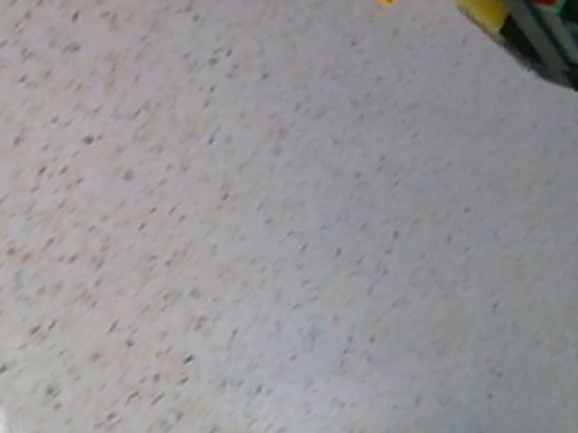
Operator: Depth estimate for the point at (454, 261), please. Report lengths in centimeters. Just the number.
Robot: 52
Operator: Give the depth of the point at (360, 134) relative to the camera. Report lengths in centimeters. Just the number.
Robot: 44
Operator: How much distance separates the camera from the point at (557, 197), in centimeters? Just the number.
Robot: 60
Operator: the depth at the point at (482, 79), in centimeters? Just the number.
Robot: 52
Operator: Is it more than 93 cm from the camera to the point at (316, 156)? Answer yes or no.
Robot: No
